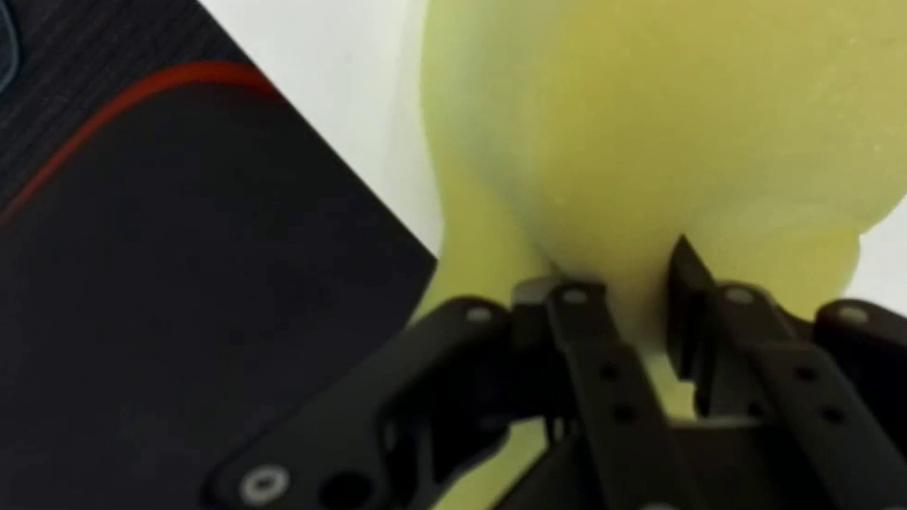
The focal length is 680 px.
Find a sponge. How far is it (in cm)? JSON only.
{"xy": [737, 60], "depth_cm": 13.1}
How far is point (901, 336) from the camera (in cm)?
11.4
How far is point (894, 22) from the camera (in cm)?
13.6
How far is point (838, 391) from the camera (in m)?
0.093
